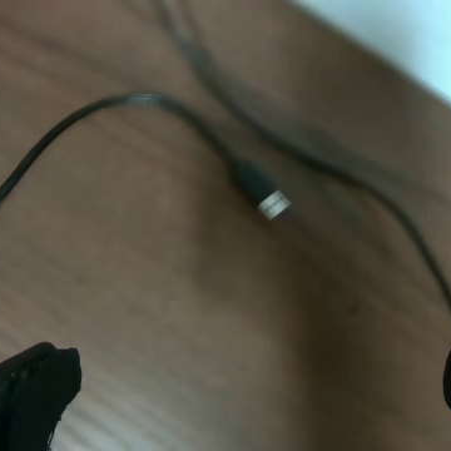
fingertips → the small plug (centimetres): 18
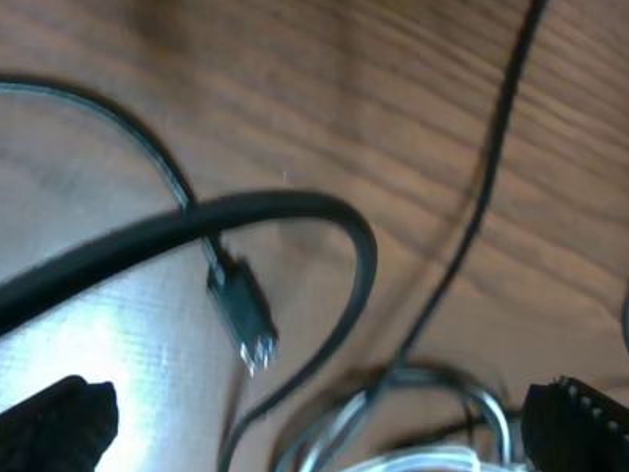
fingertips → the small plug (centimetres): 10
